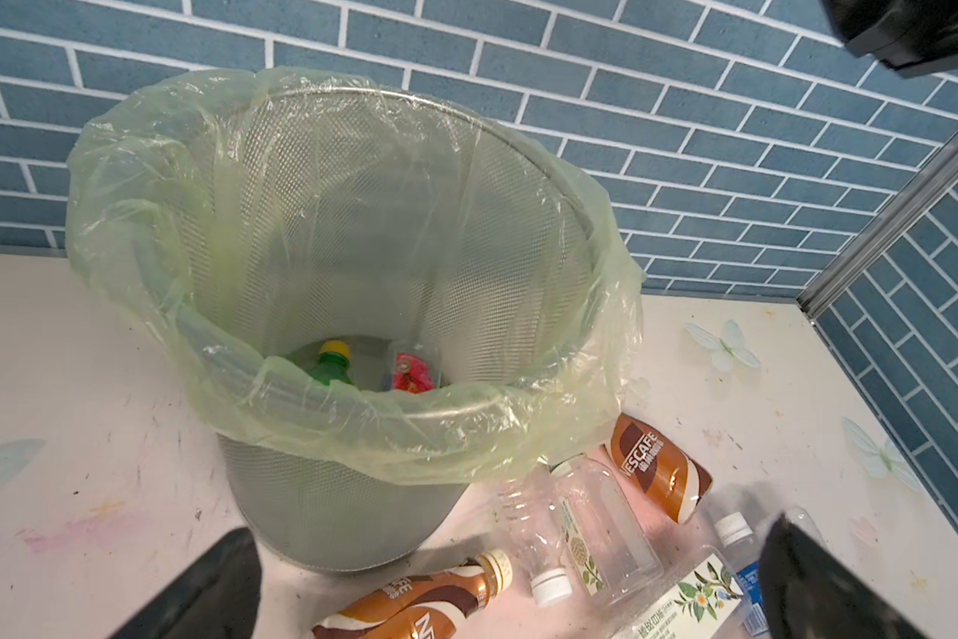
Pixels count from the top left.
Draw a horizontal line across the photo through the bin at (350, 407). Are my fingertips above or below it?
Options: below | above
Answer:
below
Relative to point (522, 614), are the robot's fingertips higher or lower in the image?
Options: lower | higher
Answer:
higher
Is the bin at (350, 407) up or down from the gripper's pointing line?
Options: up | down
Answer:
down
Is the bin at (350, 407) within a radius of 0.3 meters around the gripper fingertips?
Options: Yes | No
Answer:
Yes
